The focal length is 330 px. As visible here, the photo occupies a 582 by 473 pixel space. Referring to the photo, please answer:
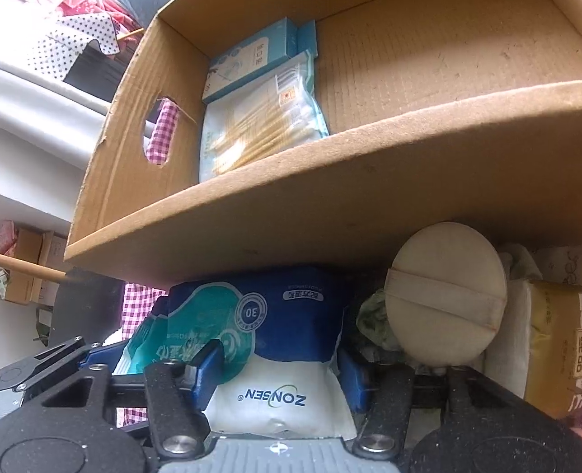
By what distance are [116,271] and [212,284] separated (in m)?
0.08

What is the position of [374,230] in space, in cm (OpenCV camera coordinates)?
(3.4, -0.3, 13.5)

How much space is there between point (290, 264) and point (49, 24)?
1.59 m

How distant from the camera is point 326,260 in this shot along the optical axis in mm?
165

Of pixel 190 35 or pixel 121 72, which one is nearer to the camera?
pixel 190 35

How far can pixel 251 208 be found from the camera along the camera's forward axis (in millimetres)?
123

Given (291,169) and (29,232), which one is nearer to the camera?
(291,169)

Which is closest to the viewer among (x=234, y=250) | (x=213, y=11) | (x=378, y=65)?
(x=234, y=250)

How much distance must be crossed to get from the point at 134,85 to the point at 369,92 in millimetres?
203

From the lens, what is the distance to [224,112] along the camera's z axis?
31.1 centimetres

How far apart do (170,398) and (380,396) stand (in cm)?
5.2

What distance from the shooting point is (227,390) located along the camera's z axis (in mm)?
126

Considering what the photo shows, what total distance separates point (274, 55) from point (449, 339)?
0.943ft

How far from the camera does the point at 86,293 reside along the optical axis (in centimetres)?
51.8

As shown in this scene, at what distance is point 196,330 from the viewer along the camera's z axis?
15.7 centimetres

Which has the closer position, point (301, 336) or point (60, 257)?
point (301, 336)

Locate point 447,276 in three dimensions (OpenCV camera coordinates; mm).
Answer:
(52, 12, 104)

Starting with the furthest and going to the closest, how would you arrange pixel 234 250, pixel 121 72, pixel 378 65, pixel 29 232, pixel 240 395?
pixel 121 72, pixel 29 232, pixel 378 65, pixel 234 250, pixel 240 395

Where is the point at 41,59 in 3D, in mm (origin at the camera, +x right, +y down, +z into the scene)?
(-963, -732, 932)

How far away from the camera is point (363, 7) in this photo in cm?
27.7

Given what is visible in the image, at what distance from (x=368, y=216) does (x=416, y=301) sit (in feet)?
0.12

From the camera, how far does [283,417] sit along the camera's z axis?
11.4 cm

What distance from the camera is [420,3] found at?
9.52 inches
